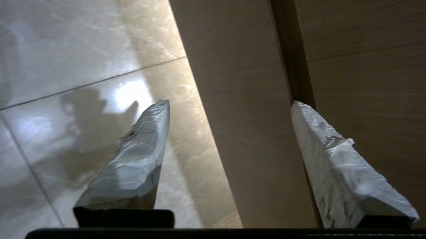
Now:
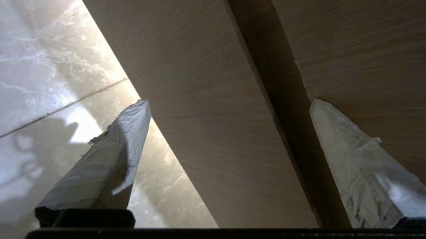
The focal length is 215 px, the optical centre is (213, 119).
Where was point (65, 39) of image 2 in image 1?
[140, 18]
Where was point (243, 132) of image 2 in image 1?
[267, 105]
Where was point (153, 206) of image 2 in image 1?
[180, 169]
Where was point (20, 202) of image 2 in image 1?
[87, 137]
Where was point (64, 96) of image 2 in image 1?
[131, 64]
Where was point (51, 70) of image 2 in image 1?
[126, 41]
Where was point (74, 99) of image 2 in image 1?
[138, 67]
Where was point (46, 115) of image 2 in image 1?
[117, 75]
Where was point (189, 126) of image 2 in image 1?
[227, 99]
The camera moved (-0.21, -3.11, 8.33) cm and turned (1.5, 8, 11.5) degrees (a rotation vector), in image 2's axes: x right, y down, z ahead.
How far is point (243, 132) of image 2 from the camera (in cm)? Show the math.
Match in image 1: (267, 105)
Lens distortion: small
Without the rotation = (267, 105) rotated by (-1.5, -8, -11.5) degrees = (233, 104)
Shift in y = 104 - 132 = -28 px
Pixels from centre = 104 - 119 = -15 px
Depth = (focal length * move down - pixels from centre * move ahead) / shift = (215 * (-3.11) - (-15) * 8.33) / (-28) = (-668.65 - (-124.95)) / (-28) = -543.7 / (-28) = 19.4 cm
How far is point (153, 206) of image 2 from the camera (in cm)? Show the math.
Match in image 1: (180, 169)
Lens distortion: small
Without the rotation = (180, 169) rotated by (-1.5, -8, -11.5) degrees = (160, 185)
Shift in y = 185 - 206 = -21 px
Pixels from centre = 185 - 119 = 66 px
Depth = (focal length * move down - pixels from centre * move ahead) / shift = (215 * (-3.11) - 66 * 8.33) / (-21) = (-668.65 - 549.78) / (-21) = -1218.43 / (-21) = 58.0 cm
